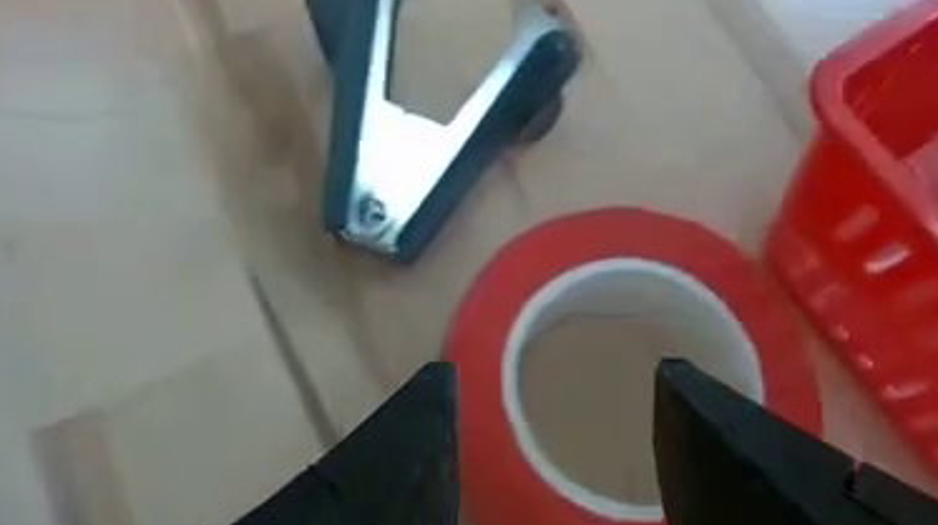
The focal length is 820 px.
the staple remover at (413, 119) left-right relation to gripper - Left
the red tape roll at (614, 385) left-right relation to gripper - Right
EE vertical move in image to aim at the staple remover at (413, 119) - Up
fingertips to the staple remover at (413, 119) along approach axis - 55 mm
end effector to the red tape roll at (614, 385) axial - 41 mm
